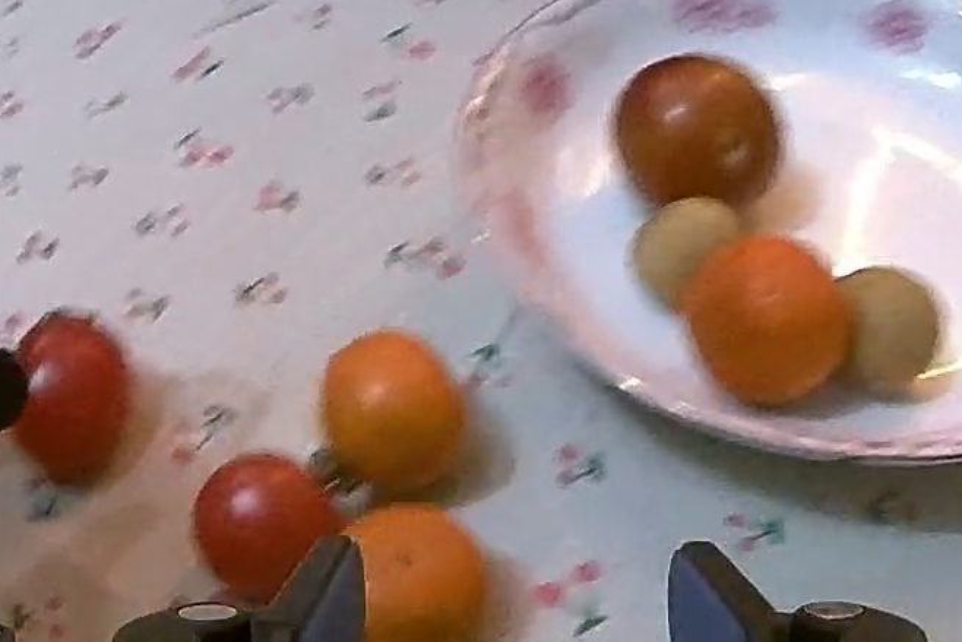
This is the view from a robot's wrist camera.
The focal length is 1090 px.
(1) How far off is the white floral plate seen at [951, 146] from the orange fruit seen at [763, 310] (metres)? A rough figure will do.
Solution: 0.12 m
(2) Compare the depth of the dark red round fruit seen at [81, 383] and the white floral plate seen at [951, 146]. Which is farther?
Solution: the white floral plate
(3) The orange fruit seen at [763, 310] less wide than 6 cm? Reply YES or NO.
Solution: YES
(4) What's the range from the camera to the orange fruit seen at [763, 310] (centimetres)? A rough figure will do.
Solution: 21 cm
